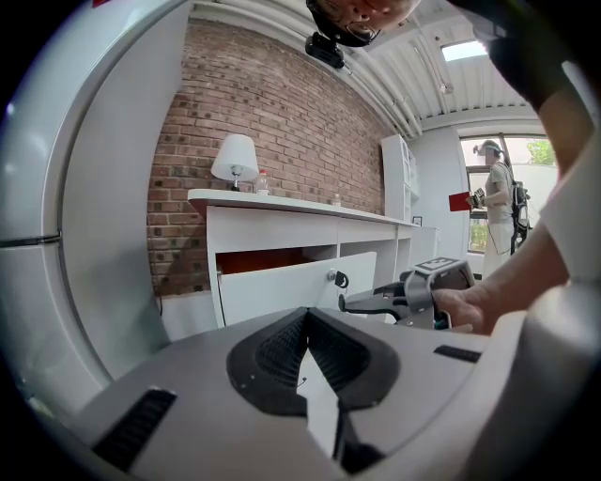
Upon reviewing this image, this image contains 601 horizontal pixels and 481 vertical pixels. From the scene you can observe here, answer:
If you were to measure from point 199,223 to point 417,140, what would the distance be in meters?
3.517

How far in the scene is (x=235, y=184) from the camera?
577 millimetres

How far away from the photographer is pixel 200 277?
24.52 inches

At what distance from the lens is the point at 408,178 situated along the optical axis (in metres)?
1.451

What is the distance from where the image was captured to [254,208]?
244 mm

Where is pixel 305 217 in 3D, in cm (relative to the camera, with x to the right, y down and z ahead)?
(1.0, -4.7, 31.1)

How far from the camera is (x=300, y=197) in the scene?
3.087 feet

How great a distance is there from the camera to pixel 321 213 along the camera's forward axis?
12.55 inches

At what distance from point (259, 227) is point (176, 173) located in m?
0.654

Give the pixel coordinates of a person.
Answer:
(499, 202)

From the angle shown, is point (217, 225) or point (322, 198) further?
point (322, 198)

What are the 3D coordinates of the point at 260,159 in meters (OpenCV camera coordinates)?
(-0.239, -0.467, 0.753)

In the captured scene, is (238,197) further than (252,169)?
No

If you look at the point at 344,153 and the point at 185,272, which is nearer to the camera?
the point at 185,272

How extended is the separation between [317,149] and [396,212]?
3.738 ft

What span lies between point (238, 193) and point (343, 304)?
0.227 metres

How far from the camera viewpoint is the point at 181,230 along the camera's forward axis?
0.560m

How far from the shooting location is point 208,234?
20.3 cm
